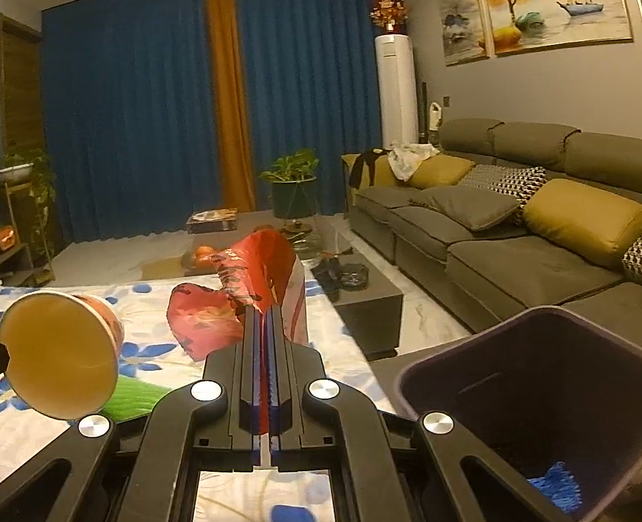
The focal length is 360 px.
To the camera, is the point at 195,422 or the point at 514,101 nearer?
the point at 195,422

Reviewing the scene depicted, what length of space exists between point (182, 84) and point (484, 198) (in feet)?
8.405

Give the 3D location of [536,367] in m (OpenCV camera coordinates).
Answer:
(0.257, 0.128, 0.364)

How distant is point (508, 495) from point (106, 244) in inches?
133.80

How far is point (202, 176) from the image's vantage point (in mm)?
3045

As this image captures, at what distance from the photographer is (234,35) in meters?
2.701

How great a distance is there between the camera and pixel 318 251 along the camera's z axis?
1056 millimetres

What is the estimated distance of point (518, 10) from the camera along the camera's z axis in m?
1.678

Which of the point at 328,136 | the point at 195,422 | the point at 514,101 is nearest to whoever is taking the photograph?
the point at 195,422

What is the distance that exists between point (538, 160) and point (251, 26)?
2.565 metres

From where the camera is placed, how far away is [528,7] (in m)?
1.596

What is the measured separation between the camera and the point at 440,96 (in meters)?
2.898

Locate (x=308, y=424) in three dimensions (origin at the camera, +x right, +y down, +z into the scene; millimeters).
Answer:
(-2, 35, 73)

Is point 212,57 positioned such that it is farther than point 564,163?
Yes

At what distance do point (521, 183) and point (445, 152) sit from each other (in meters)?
1.110

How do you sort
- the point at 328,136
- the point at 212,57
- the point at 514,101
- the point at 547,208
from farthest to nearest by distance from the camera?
the point at 328,136 > the point at 212,57 > the point at 514,101 > the point at 547,208

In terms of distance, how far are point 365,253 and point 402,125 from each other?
1325mm

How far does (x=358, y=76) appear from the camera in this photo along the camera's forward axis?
122.64 inches

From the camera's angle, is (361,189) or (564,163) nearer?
(564,163)

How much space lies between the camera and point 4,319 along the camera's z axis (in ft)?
0.428

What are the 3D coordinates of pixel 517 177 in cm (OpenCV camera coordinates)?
(106.6, -41.2, 171.5)

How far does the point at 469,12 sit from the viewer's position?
84.04 inches

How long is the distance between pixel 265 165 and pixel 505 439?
3.080 metres
